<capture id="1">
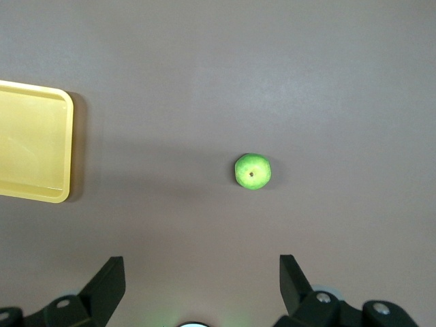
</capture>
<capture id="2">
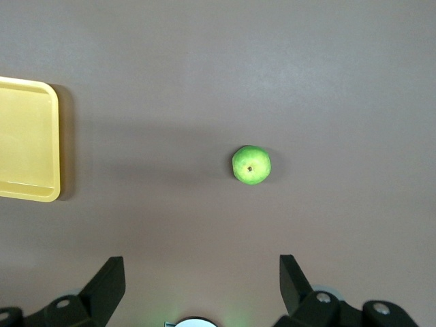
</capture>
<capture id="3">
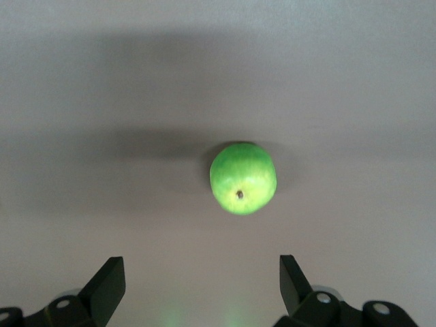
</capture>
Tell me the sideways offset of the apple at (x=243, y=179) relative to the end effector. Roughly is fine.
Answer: 0.04 meters right
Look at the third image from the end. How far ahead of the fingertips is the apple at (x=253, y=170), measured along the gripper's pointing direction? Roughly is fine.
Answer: ~0.39 meters
